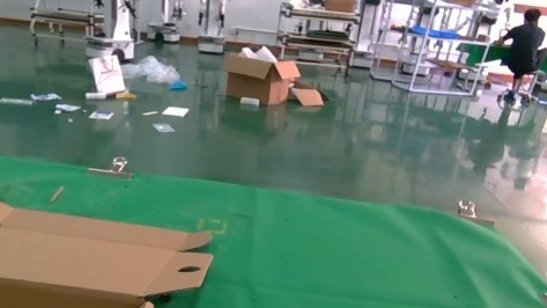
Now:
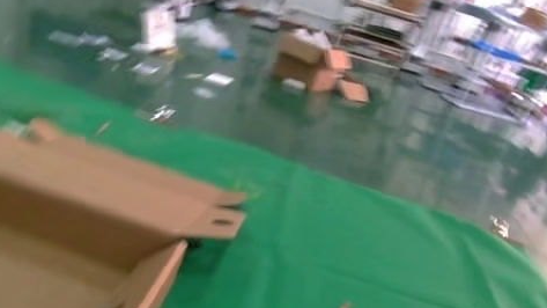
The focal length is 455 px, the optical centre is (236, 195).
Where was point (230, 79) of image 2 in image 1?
[187, 109]
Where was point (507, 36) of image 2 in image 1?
[439, 16]
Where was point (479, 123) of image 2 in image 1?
[434, 103]
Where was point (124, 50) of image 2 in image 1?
[75, 102]
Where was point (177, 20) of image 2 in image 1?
[123, 62]
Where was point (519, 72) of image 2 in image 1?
[458, 47]
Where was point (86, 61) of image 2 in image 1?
[41, 118]
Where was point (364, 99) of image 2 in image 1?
[320, 102]
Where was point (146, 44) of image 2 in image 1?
[97, 91]
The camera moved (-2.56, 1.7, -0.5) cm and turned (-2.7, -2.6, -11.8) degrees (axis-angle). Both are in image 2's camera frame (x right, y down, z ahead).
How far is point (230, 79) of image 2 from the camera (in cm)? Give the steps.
Match in image 1: (187, 109)
Lens distortion: small
Without the rotation = (187, 109) rotated by (2.7, 2.6, 11.8) degrees = (228, 81)
Parallax in x = 228 − 230 = -2 px, too small to triangulate
Estimated depth ≈ 390.1 cm
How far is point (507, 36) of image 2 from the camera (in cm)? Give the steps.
Match in image 1: (439, 16)
Lens distortion: small
Without the rotation = (439, 16) rotated by (2.7, 2.6, 11.8) degrees = (504, 36)
Parallax in x = 504 − 507 = -3 px, too small to triangulate
Estimated depth ≈ 483.1 cm
